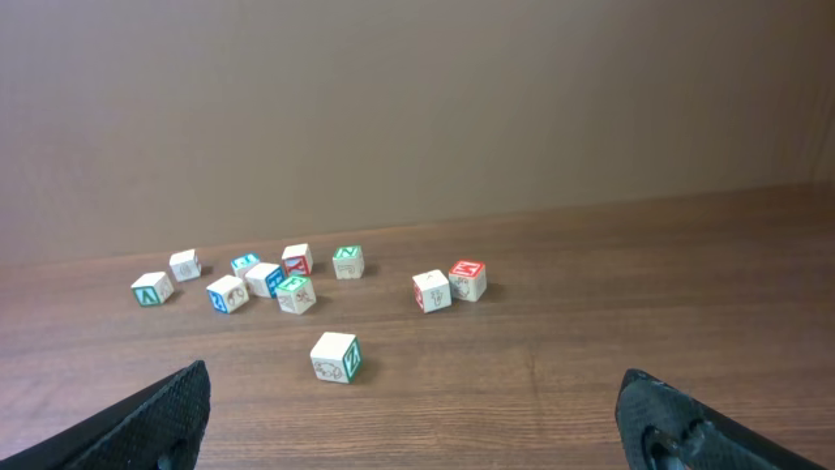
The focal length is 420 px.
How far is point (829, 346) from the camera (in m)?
0.323
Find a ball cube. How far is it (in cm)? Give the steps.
Position in the image: (433, 298)
Endpoints: (414, 296), (450, 286)
Apparent size = √((450 - 414)² + (296 - 286)²) = 37 px
True size ≈ 3.7 cm
Distance from the camera = focal length · true size / apparent size = 420 · 3.7 / 37 = 42.0 cm
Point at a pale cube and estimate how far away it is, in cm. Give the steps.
Position in the image: (294, 291)
Endpoints: (290, 277), (301, 314)
Apparent size = √((301 - 290)² + (314 - 277)²) = 39 px
True size ≈ 4.1 cm
Distance from the camera = focal length · true size / apparent size = 420 · 4.1 / 39 = 44.2 cm
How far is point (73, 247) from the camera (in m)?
0.682
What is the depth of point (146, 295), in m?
0.515
